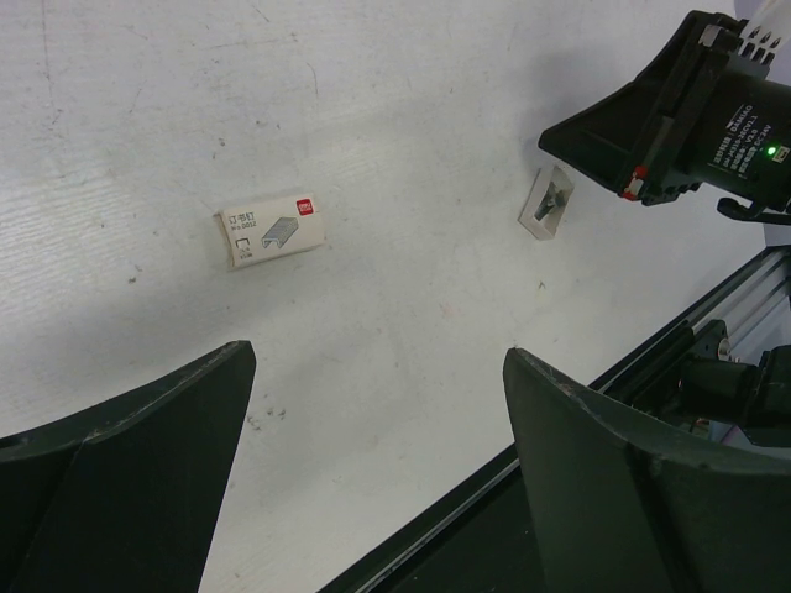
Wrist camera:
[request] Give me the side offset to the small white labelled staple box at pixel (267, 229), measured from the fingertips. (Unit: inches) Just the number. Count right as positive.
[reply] -2.5
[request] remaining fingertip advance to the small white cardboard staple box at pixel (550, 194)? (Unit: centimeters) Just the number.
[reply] 23.8
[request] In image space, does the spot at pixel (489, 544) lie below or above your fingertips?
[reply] below
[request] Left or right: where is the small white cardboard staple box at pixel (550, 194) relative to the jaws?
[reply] right
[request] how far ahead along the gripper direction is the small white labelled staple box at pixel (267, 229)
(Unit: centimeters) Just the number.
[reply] 10.8
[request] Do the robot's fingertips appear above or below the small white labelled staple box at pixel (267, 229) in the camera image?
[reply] below
